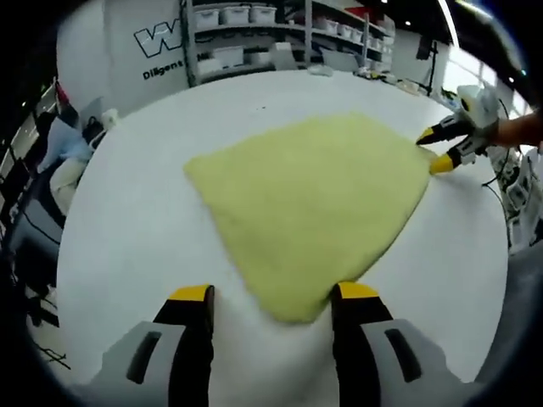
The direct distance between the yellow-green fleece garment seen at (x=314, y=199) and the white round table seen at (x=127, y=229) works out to eight inches.
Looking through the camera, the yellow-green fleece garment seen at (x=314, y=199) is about seven inches away.
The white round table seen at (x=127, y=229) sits six inches from the camera.
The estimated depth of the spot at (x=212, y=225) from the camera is six inches.
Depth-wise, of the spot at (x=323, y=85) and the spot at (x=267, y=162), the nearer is the spot at (x=267, y=162).
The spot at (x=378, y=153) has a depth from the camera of nine inches.
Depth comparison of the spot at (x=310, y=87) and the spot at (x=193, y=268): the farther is the spot at (x=310, y=87).
